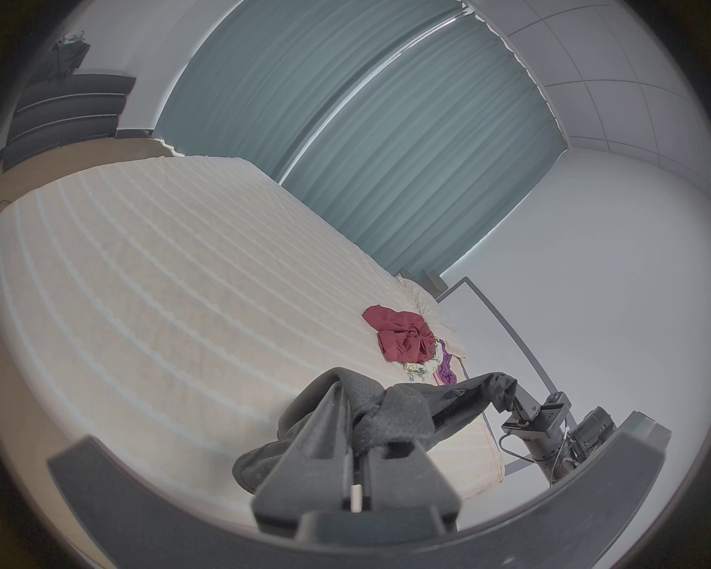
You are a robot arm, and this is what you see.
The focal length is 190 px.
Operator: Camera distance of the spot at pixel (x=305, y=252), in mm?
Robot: about 798 millimeters
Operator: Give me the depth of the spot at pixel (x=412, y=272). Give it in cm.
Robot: about 197.9 centimeters
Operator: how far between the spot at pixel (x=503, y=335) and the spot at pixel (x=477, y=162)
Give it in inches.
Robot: about 57.8 inches
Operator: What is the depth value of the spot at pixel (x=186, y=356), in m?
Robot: about 0.243 meters
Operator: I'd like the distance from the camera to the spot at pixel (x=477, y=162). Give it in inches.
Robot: about 53.6 inches
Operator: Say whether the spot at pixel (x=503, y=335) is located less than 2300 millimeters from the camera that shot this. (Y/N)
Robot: Y
